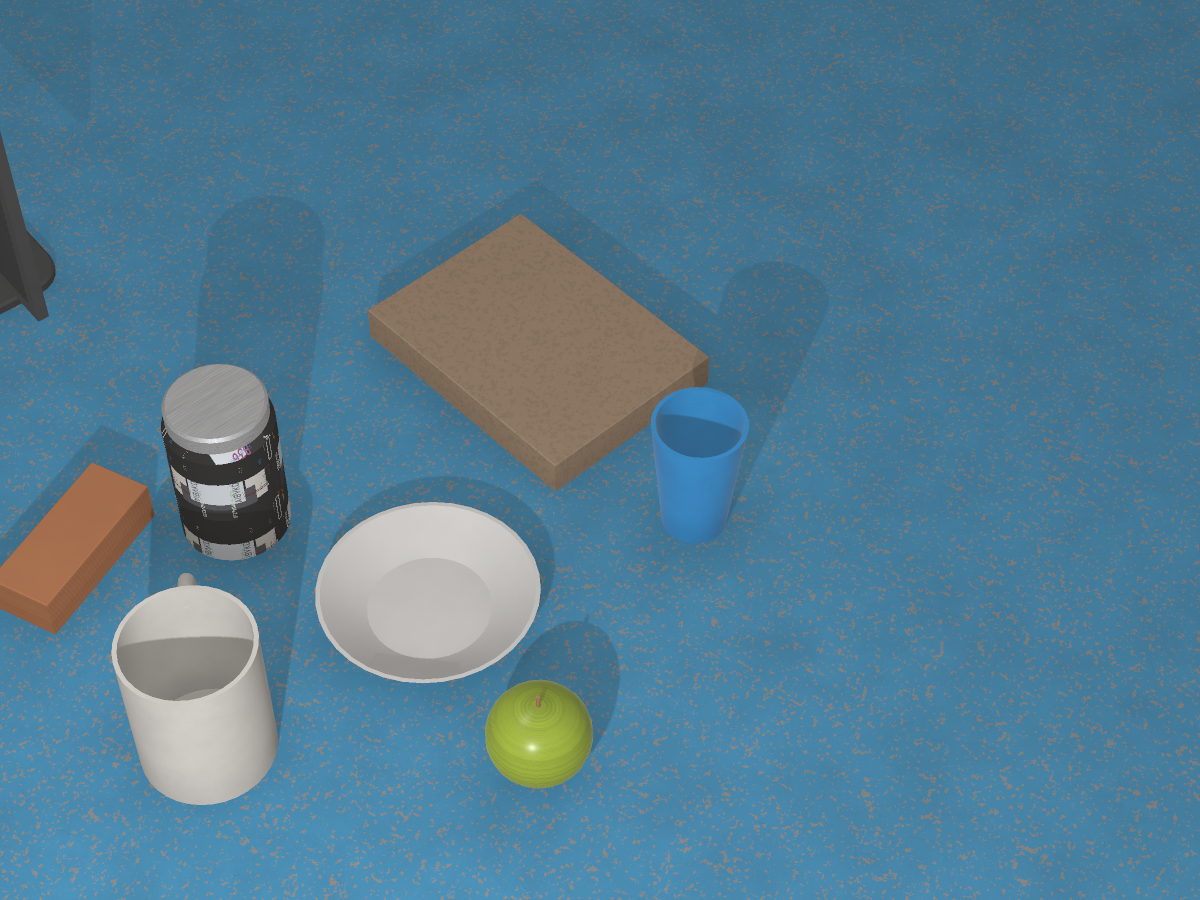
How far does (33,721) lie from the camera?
1429 millimetres

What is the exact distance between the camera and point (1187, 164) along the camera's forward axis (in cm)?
178.0

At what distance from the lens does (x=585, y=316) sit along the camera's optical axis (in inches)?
63.99

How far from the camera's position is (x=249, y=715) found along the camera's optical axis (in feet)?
4.422

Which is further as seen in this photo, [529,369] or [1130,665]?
[529,369]

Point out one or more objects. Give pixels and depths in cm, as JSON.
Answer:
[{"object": "cup", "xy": [694, 480], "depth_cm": 146.3}, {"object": "jar", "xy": [225, 461], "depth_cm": 143.0}]

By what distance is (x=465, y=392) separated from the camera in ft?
5.179

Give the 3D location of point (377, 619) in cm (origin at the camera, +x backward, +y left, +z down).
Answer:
(-147.8, 14.9, 11.3)

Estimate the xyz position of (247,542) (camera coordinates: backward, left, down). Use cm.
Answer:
(-149.6, 23.8, 6.2)

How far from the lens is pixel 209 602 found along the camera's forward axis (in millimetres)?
1368

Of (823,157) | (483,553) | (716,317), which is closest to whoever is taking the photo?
(483,553)

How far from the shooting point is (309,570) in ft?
4.952

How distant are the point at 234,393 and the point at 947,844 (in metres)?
0.539

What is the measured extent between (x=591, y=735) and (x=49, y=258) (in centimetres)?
60.9

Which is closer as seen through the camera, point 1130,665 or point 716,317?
point 1130,665

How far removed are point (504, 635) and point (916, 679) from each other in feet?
0.894

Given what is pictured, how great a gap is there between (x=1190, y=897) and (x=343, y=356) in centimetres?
70.8

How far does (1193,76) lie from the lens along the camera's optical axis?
6.069 feet
